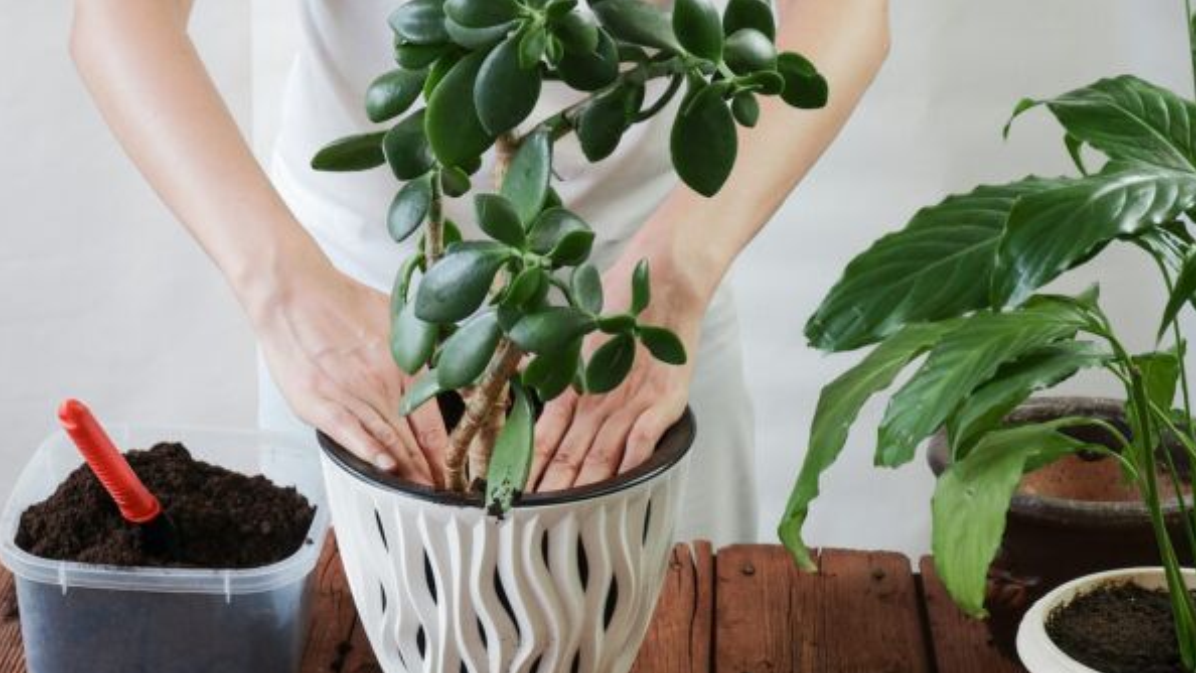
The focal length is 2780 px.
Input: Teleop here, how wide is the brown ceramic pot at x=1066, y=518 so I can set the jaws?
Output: 0.17 m
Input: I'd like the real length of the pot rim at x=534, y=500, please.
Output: 0.19 m
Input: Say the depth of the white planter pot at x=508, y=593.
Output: 1.47 m
